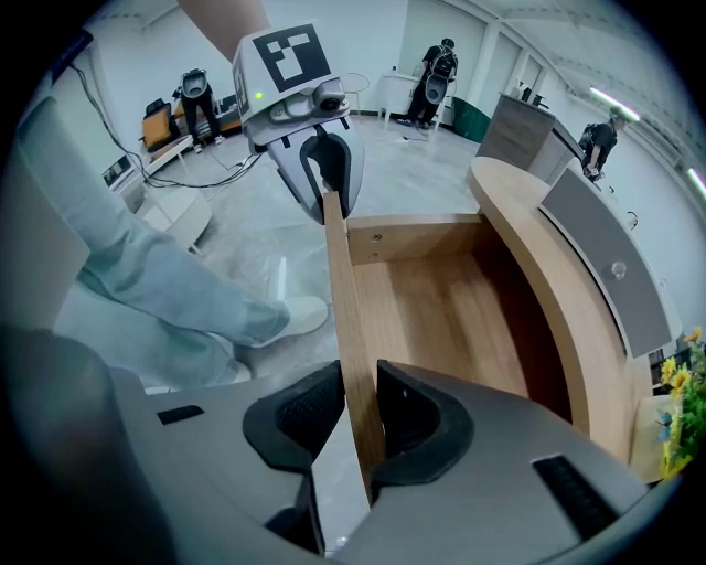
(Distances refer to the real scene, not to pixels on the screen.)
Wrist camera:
distance from the spot at pixel <364, 170> to the spot at pixel <464, 178> is roughly 0.90 m
A string stretched from the spot at pixel <293, 299> to the spot at pixel <367, 150> would measure 1.44 m.
The Euclidean distance from the spot at pixel <485, 199> to the spot at pixel <288, 352> measures 0.57 m.
Judging by eye, the spot at pixel <367, 150> is 1.25 m from the camera.
Of the spot at pixel <293, 299> and the spot at pixel <374, 161>, nearest the camera position is the spot at pixel <293, 299>.
When the spot at pixel <485, 199> and the spot at pixel <464, 178> are compared by distance to the camera, the closer is the spot at pixel <485, 199>.
The distance between the lens and the spot at pixel <288, 352> is 0.47 m.
